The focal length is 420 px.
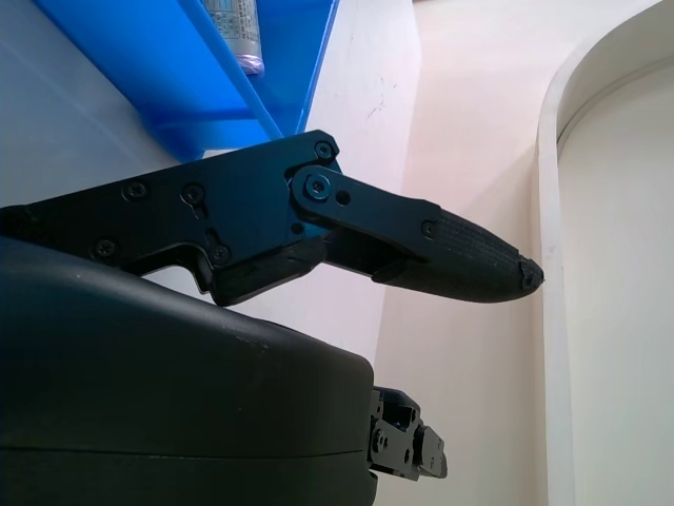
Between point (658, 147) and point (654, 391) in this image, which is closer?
point (654, 391)

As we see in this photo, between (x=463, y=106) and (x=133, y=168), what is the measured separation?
0.752 m

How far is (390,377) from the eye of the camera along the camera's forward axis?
566mm

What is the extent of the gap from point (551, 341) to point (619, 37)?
63.9cm

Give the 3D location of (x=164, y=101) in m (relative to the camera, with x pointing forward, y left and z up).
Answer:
(0.195, 0.086, 0.072)

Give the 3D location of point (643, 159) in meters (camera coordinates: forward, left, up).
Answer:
(0.719, -0.523, 0.166)

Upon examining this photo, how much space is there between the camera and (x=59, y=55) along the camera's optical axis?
0.553 ft

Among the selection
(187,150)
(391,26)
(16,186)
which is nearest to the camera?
(16,186)

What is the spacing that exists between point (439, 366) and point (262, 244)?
518 mm

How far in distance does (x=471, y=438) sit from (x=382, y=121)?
0.447m

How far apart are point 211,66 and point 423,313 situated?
1.608 ft

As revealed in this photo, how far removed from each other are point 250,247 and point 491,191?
26.96 inches

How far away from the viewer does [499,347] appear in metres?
0.547

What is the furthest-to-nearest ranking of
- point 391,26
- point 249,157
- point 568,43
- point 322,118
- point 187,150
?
point 568,43
point 391,26
point 322,118
point 187,150
point 249,157

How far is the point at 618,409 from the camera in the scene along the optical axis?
0.534 m

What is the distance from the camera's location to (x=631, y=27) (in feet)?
2.437

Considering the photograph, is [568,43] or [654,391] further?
[568,43]

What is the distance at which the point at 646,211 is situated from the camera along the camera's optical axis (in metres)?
0.667

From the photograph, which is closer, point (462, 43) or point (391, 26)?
point (391, 26)

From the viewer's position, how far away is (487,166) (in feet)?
2.404

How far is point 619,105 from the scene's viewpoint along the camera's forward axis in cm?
79.0

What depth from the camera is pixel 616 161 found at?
0.726 metres

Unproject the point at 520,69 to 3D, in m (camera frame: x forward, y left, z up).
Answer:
(0.854, -0.364, 0.385)
